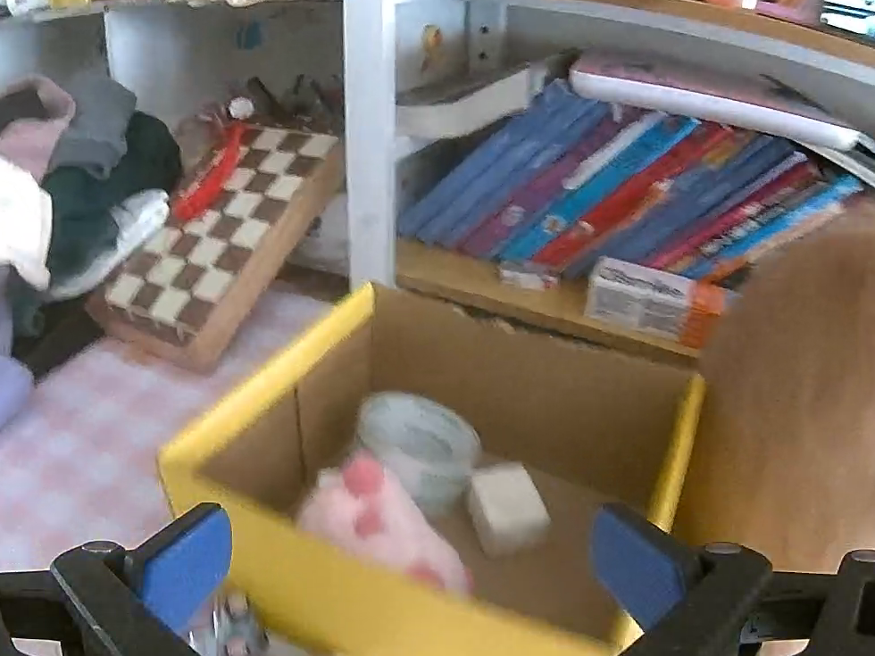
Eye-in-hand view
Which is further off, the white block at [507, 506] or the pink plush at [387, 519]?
the white block
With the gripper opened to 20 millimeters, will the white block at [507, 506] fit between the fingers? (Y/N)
N
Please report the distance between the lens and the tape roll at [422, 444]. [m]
roughly 0.435 meters
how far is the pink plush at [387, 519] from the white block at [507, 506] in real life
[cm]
roughly 9.7 centimeters
